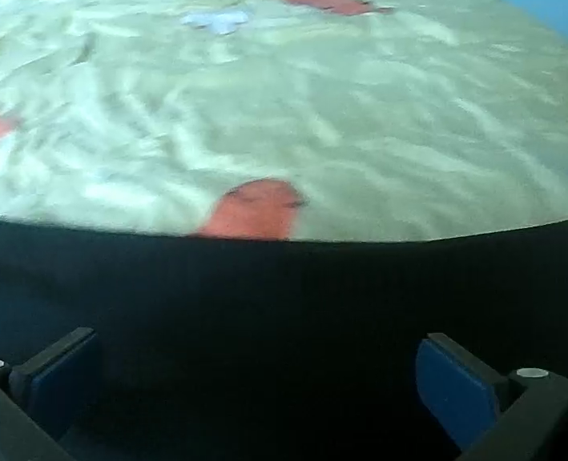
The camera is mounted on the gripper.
Is the black pants near (277, 302) further back in the scene than the spot at pixel (510, 59)? Yes or no? No
Is the bed near (157, 110) further back in the scene than the spot at pixel (283, 357)? Yes or no? Yes
Is the spot at pixel (378, 73) further back in the scene than the spot at pixel (240, 206)? Yes or no? Yes
Is the spot at pixel (461, 166) further back in the scene than the spot at pixel (420, 269)? Yes or no? Yes
